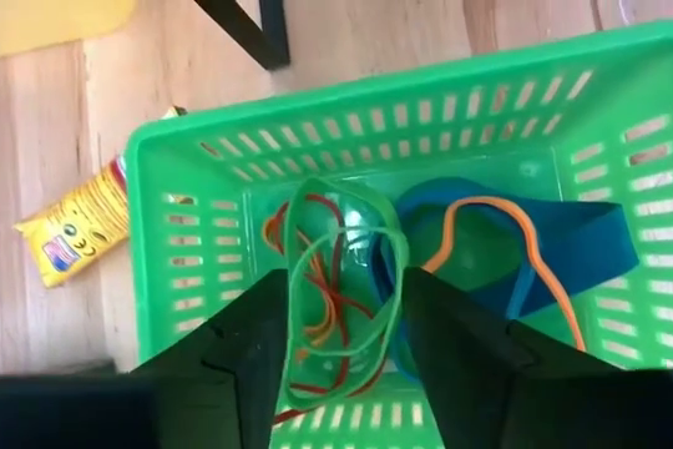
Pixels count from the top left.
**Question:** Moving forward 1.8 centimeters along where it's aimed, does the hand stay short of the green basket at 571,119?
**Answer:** Yes

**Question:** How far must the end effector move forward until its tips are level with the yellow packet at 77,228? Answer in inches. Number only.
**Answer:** 2.5

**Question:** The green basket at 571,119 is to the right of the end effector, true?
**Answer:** Yes

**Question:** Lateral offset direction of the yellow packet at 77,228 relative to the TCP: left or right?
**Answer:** left

